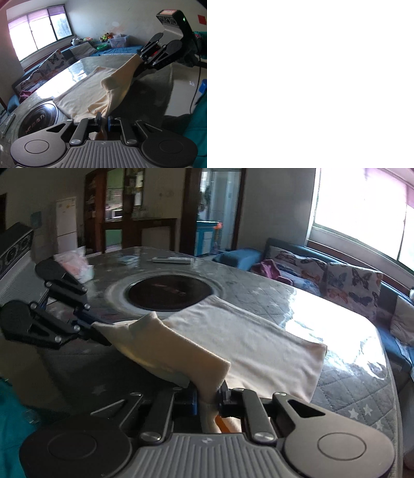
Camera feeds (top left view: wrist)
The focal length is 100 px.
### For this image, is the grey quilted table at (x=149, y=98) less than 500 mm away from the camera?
Yes

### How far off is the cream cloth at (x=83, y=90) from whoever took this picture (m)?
About 0.352 m

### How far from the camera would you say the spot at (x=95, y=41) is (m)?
About 2.435 m

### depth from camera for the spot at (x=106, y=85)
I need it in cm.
About 17.7 cm

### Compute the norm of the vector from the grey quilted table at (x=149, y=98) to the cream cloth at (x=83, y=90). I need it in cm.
About 22.9 cm

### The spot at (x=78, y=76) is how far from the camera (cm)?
About 49.5 cm

